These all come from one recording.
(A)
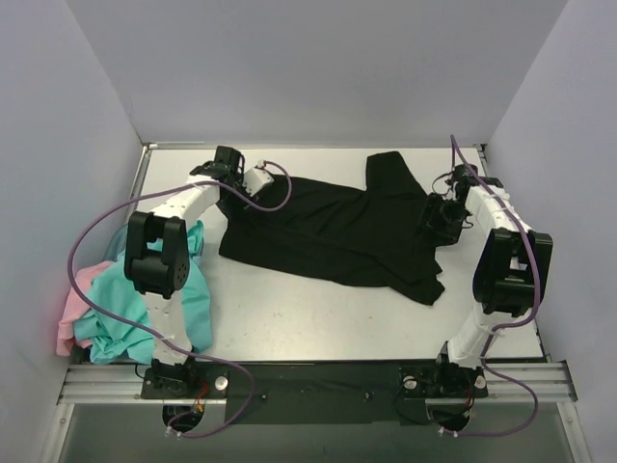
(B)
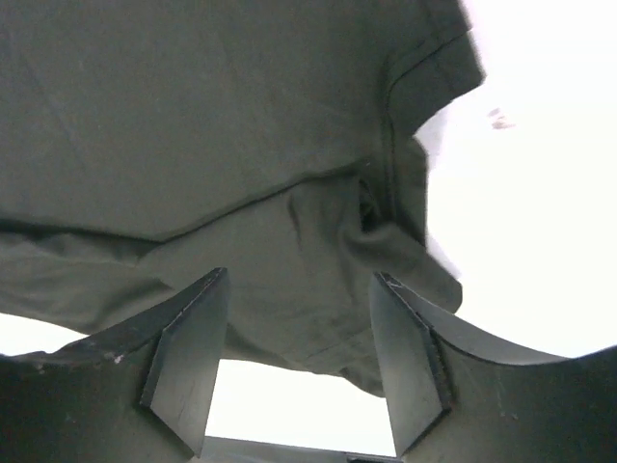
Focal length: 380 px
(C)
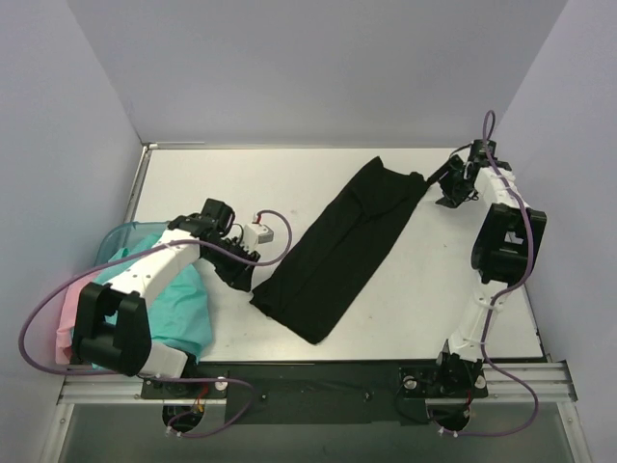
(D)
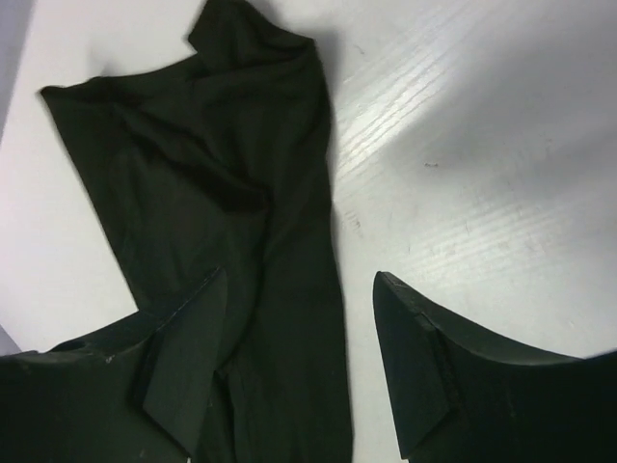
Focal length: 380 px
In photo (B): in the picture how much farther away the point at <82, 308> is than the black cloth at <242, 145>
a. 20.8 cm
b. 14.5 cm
b
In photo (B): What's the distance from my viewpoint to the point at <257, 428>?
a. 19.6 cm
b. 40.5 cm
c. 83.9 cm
b
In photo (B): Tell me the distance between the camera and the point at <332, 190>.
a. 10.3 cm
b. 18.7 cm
b
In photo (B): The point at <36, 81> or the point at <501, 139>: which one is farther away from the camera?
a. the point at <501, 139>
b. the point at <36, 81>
b
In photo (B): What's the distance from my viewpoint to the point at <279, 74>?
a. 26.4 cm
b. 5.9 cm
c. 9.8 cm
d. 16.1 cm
d
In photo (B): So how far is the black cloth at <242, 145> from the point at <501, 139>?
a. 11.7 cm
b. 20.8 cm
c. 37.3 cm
a
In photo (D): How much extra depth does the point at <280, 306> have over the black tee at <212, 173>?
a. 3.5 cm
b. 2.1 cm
a
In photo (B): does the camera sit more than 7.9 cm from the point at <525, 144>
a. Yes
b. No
a
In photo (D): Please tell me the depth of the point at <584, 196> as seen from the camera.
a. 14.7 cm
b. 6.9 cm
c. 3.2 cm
a
